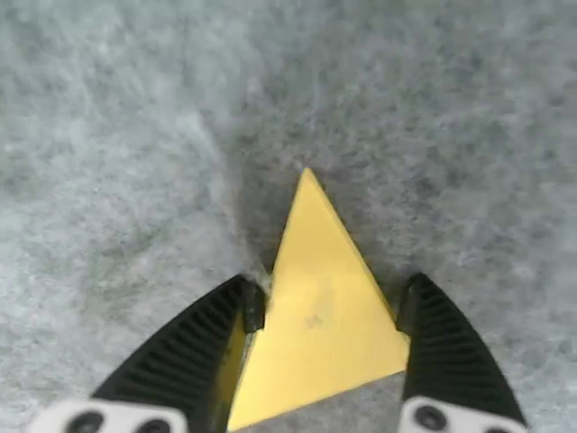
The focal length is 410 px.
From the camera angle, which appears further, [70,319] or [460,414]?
[70,319]

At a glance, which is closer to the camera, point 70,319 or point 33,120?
point 33,120

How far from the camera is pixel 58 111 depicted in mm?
103

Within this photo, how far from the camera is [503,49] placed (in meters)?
0.092

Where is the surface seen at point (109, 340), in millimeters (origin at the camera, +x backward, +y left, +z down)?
(-136, 63, 41)

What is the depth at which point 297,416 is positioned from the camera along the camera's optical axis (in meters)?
0.149

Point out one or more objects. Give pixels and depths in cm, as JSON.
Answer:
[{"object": "yellow triangle", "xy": [315, 343], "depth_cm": 12.5}]

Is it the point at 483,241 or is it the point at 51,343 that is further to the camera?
the point at 51,343

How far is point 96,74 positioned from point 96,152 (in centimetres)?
2.0

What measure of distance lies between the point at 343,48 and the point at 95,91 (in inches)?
2.41

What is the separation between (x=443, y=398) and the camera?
7.9cm

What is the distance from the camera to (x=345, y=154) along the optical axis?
0.345ft

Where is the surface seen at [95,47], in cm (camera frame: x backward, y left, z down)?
(-9.6, 4.7, -4.0)

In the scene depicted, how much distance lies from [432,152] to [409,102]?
0.047 feet

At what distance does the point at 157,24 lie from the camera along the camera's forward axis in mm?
93

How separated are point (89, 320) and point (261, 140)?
0.085 m

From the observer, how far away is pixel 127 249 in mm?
121

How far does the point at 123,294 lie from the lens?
0.128m
